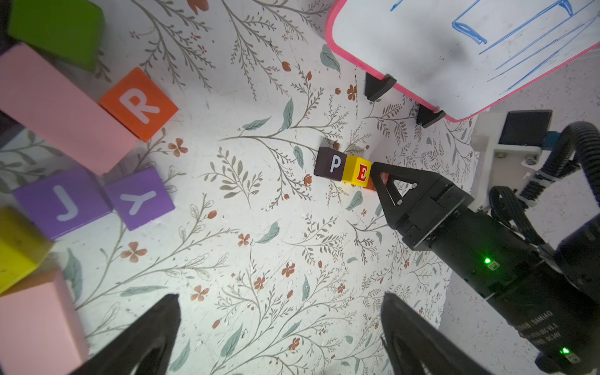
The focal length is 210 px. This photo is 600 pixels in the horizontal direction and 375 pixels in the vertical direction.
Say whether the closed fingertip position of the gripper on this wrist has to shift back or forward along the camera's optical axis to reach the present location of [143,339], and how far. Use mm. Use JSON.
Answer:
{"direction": "back", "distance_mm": 25}

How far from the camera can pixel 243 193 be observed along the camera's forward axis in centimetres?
18.9

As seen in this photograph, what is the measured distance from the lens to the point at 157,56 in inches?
5.54

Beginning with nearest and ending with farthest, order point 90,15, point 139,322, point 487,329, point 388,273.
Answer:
point 139,322 < point 90,15 < point 388,273 < point 487,329

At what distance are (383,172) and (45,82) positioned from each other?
0.925ft

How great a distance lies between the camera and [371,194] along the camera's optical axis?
11.74 inches

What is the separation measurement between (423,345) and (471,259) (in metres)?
0.163

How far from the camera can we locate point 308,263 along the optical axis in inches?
9.92

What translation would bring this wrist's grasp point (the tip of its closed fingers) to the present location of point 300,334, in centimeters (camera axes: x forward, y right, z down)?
(16.9, 1.9, 12.5)

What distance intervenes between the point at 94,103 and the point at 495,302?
30.9 cm

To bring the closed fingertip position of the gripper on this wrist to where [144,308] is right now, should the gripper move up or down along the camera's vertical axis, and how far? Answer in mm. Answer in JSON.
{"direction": "down", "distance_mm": 37}

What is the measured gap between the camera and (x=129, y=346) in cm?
6.6

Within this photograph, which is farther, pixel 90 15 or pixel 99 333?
pixel 99 333

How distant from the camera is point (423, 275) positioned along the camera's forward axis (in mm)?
459

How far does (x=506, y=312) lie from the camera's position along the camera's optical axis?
0.163 metres

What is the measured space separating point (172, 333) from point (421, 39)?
28.1cm

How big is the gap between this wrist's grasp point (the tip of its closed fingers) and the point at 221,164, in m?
0.117

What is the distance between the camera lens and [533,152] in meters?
0.170

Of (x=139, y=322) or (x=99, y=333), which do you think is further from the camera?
(x=99, y=333)

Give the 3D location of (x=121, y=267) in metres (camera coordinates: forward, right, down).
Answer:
(0.147, -0.115, 0.054)

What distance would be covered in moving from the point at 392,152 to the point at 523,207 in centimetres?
15.1

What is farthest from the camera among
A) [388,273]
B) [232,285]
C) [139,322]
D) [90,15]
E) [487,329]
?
[487,329]

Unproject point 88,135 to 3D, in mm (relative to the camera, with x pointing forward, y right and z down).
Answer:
(117, -110, -27)

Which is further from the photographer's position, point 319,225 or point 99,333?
point 319,225

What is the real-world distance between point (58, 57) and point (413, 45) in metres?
0.267

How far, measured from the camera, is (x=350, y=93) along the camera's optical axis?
0.243 m

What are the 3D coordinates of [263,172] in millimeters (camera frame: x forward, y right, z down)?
(197, -21, -12)
